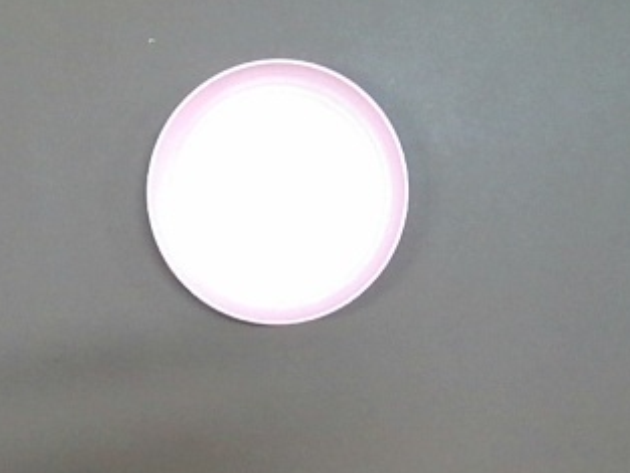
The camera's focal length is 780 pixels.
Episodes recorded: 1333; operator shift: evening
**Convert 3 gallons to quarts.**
12 quarts

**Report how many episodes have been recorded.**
1333 episodes

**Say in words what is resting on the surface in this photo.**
A round, pale pink plate with a raised rim is resting on the surface.

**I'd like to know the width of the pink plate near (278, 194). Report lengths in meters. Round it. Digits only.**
0.20

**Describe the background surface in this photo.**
It is a plain, smooth-looking grey surface.

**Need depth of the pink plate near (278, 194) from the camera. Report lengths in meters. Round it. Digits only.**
0.60

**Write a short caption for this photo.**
A round, pale pink plate seen from above on a plain grey surface.

